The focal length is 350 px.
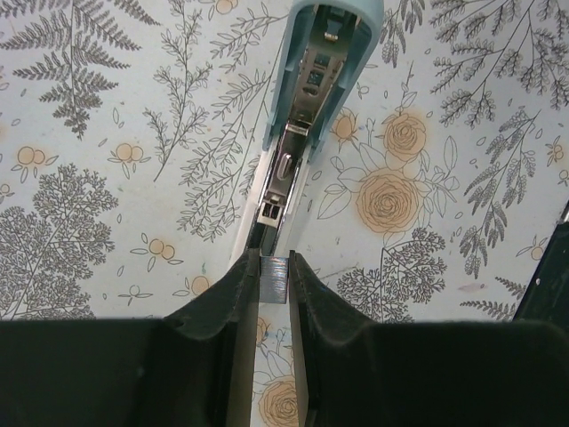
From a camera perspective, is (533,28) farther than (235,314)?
Yes

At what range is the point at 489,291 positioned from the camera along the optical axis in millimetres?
223

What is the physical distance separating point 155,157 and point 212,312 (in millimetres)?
155

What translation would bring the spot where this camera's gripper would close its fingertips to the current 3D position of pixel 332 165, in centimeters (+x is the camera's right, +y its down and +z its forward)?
(3.5, -4.9, 6.5)

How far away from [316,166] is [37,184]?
0.171 metres

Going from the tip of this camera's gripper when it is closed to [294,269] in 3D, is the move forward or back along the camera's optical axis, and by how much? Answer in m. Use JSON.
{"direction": "back", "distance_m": 0.034}

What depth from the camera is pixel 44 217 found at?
0.699 ft

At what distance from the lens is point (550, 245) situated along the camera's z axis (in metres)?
0.222

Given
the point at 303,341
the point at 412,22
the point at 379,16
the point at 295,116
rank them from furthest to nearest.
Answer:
1. the point at 412,22
2. the point at 295,116
3. the point at 379,16
4. the point at 303,341

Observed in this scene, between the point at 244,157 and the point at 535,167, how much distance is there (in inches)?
7.18

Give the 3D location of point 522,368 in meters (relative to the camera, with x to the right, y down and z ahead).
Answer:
(0.022, 0.014, 0.031)

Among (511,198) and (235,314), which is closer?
(235,314)

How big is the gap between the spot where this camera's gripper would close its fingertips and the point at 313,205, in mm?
75

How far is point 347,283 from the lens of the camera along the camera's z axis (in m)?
0.221

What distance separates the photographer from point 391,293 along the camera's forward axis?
0.222 metres

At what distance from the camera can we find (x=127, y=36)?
20.5 cm

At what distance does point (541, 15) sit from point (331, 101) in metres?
0.171

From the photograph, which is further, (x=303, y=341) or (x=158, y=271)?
(x=158, y=271)

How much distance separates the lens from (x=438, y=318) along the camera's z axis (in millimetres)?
224

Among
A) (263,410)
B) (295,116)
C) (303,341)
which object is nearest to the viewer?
(303,341)

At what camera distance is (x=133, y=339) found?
3.3 centimetres

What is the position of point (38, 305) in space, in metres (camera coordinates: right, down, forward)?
(-0.151, 0.056, 0.218)

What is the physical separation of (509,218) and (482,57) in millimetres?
101

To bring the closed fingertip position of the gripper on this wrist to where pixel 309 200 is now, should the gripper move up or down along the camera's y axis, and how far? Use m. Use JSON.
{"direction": "up", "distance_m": 0.028}

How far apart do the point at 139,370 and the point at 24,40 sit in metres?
0.250

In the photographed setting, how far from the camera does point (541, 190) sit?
218mm

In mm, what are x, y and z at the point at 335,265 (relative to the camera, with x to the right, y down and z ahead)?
(37, 31, 220)
